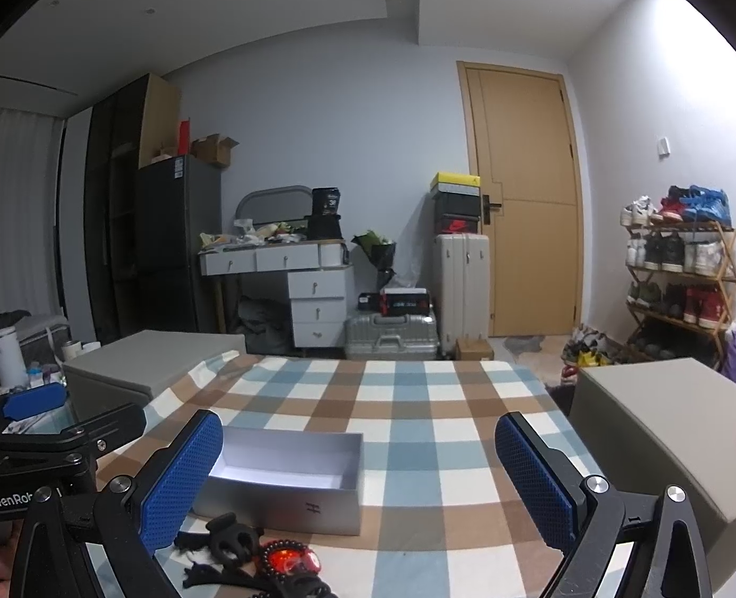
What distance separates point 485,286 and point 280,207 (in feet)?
4.856

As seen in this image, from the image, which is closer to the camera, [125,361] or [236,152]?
[125,361]

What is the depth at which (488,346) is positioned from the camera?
160.5 cm

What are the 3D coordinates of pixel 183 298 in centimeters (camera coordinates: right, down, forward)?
(-123.8, -1.7, 194.7)

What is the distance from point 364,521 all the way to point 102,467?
1.218 ft

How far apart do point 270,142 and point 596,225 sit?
2.536m

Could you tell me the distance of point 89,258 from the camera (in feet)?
6.787

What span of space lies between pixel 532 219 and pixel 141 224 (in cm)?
283.0

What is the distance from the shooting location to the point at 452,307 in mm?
1780

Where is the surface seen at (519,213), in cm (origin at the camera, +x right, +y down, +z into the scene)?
(109.7, -63.1, 214.0)

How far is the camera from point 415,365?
0.701 meters

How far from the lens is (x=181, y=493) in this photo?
0.071 m

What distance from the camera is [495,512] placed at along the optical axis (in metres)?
0.266

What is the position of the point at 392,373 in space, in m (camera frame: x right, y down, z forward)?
(0.052, 0.154, 0.668)

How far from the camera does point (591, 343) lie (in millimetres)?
1709

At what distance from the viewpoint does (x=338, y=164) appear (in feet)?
7.236

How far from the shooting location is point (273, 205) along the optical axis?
222.5 centimetres

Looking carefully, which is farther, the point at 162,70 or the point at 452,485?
the point at 162,70

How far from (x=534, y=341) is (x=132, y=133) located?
11.537 feet

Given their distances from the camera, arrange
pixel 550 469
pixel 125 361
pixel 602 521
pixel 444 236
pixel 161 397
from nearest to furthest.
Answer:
pixel 602 521 < pixel 550 469 < pixel 161 397 < pixel 125 361 < pixel 444 236

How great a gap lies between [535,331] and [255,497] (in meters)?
2.444

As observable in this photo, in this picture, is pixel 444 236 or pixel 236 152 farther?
pixel 236 152

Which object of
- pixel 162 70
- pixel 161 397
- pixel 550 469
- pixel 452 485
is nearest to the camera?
pixel 550 469
